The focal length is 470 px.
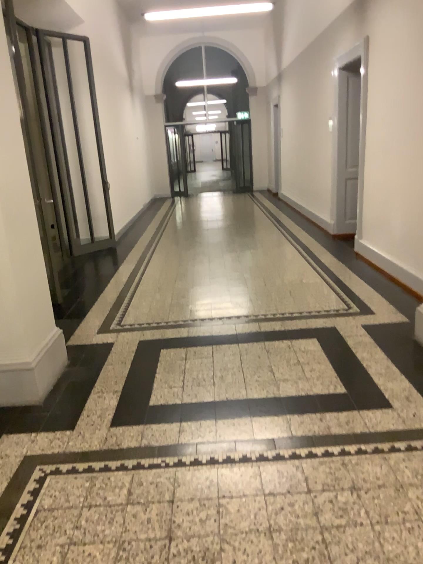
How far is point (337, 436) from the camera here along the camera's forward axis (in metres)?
2.46

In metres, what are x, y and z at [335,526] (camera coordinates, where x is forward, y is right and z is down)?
(1.89, 0.50, 1.02)

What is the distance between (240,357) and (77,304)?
7.08ft

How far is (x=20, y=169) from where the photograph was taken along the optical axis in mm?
2889

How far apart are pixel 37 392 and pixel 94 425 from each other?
553mm

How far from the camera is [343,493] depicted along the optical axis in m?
2.06

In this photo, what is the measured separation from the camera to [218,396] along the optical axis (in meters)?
2.93

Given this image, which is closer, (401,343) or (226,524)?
(226,524)

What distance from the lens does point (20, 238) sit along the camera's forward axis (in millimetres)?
2844

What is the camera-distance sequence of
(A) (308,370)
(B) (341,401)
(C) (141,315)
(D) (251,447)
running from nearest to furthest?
(D) (251,447) → (B) (341,401) → (A) (308,370) → (C) (141,315)

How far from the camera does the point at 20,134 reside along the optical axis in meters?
2.94

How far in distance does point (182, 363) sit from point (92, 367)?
674mm

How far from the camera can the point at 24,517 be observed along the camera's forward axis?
6.67 ft

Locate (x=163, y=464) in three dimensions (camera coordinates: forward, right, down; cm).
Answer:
(232, -24, 94)

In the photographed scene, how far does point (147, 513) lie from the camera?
201 cm

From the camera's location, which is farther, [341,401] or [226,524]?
[341,401]

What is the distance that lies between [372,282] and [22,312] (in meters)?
3.48

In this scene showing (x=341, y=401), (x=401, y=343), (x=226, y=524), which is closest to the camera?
(x=226, y=524)

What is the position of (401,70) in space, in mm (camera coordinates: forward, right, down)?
(4359, 1781, -1921)

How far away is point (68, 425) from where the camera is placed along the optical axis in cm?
272

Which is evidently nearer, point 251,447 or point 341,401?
point 251,447

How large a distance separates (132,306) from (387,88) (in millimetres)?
3355

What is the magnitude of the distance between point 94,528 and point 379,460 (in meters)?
1.34
